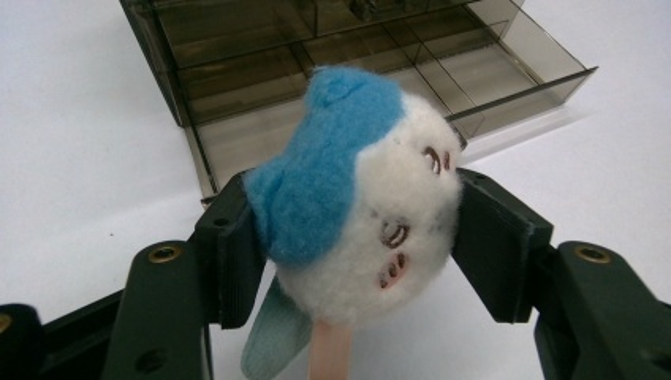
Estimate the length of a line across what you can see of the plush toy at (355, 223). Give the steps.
Physical size ≈ 4.9 cm
Edge pixels: (256, 222), (454, 224)
Apparent size = √((454 - 256)² + (224 - 222)²) = 198 px
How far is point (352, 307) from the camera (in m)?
0.078
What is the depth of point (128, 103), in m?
0.199
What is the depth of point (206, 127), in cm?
19.1
